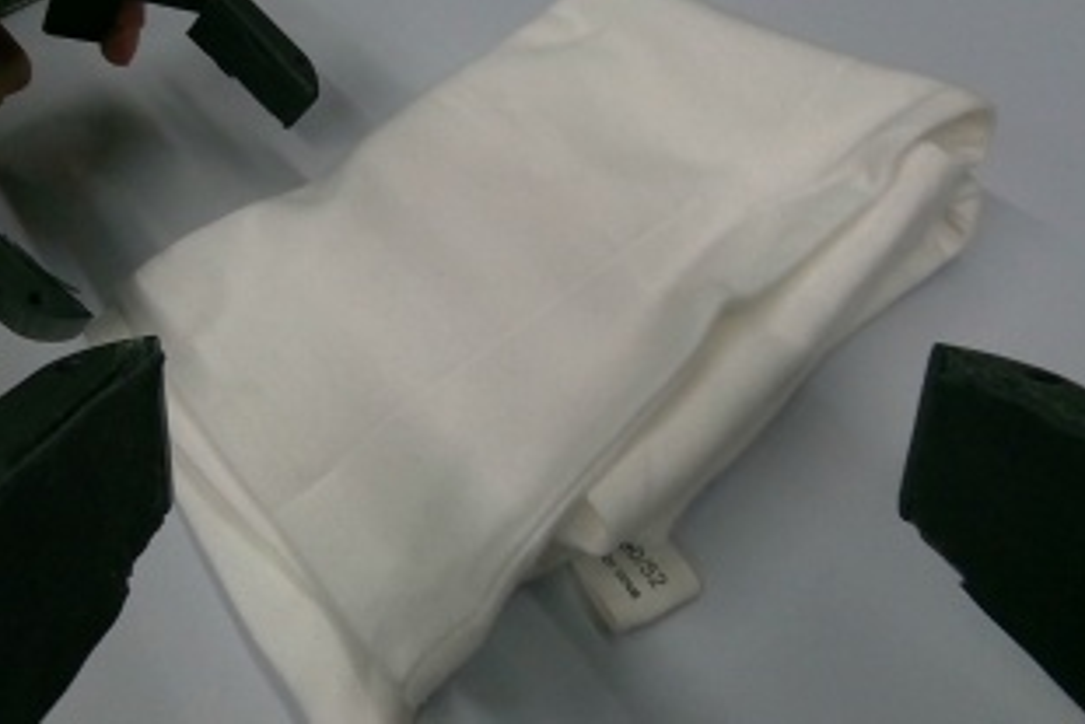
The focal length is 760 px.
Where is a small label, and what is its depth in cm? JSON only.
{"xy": [635, 571], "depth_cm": 16.5}
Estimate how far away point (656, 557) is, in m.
0.167
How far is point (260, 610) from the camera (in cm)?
16.6
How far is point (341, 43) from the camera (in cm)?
28.9
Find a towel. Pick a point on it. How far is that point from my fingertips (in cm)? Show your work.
Where the fingertips would meet: pixel (517, 348), depth ≈ 11.2 cm
Towel: pixel (540, 306), depth ≈ 18.4 cm
Ahead = object depth - fingertip depth = 18.4 - 11.2 = 7.2 cm
Right of the fingertips ≈ 1.1 cm
Down from the fingertips ≈ -0.6 cm
Total distance = √(ahead² + right² + down²) = √(7.2² + 1.1² + (-0.6)²) = 7.3 cm
